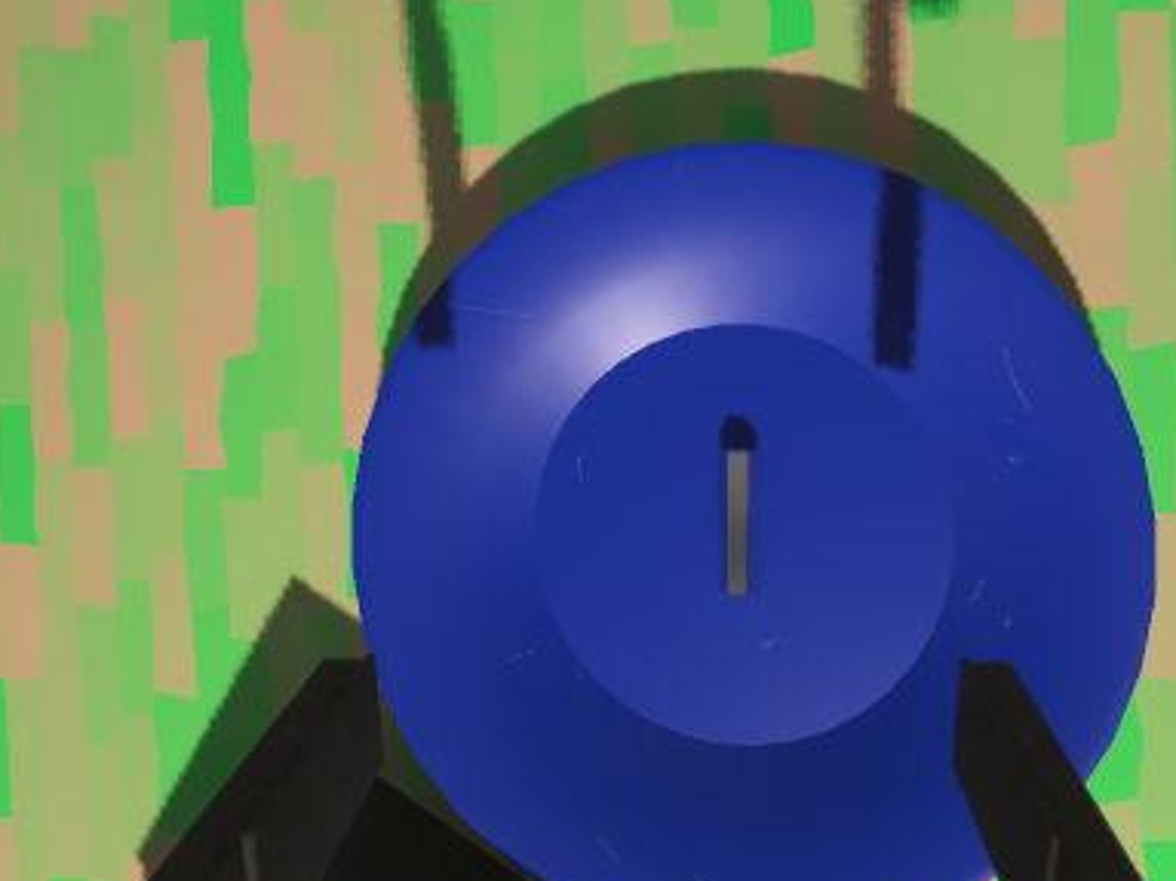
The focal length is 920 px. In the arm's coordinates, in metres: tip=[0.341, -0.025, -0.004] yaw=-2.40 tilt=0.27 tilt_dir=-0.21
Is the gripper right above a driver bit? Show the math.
Driver bit: pixel (738, 520)
Where the gripper would land: (729, 601)
Offset right in the picture: about 0.003 m
Offset up in the picture: about 0.019 m
Picture right, in the arm's axes = (cos(yaw), sin(yaw)) = (cos(-2.40), sin(-2.40)) = (-0.737, -0.675)
Picture up, in the arm's axes = (-sin(yaw), cos(yaw)) = (0.675, -0.737)
Move = offset right * picture right + offset up * picture up = 0.003 * (-0.737, -0.675) + 0.019 * (0.675, -0.737) = (0.011, -0.016) m
New position = tip + move = (0.341, -0.025) + (0.011, -0.016) = (0.352, -0.041) m
Length of the move = sqrt(0.011^2 + (-0.016)^2) = 0.019 m
Lined up (within 0.02 m)? 0.019 < 0.02, so yes
